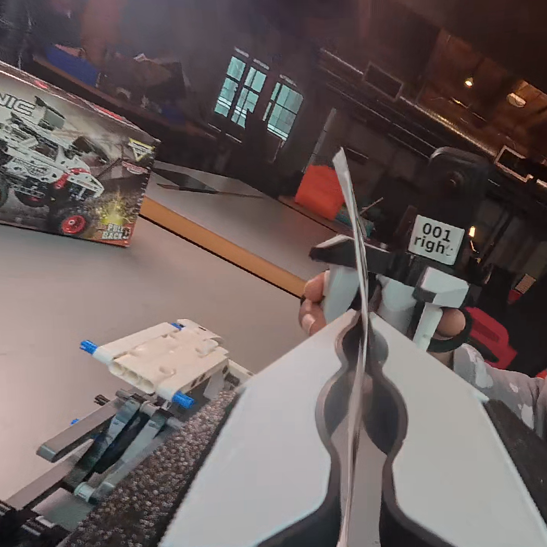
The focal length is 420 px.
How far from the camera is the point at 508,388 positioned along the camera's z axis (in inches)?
16.05

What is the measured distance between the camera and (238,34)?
4.842 meters

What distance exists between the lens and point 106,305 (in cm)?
44.8

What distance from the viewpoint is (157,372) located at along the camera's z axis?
0.202 m

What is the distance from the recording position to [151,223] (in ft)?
2.586

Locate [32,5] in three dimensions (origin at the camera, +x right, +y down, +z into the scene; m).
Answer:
(-0.302, -0.334, 0.727)

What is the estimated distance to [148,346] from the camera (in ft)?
0.727

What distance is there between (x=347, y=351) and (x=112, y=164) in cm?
50.6

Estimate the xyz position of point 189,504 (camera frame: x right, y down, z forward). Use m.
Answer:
(-0.014, 0.040, 0.069)

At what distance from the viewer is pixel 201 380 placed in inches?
8.61

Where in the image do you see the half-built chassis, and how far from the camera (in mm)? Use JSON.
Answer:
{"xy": [121, 405], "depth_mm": 239}

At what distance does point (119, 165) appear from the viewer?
0.570m

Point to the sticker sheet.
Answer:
(365, 302)
